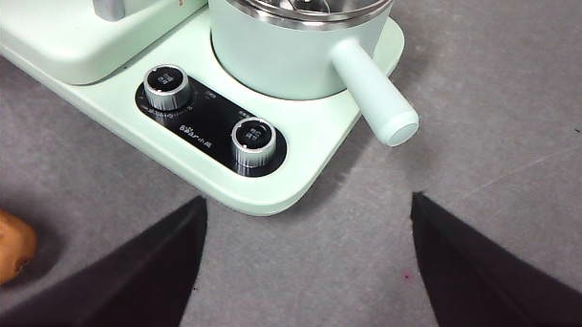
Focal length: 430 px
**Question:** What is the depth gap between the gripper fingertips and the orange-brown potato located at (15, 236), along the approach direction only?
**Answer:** 135 mm

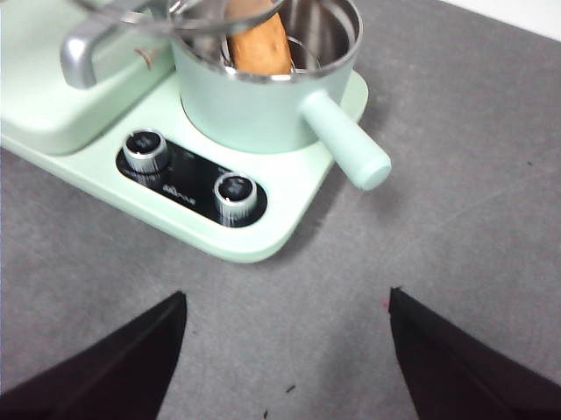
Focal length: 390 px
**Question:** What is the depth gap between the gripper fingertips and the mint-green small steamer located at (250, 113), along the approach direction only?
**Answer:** 213 mm

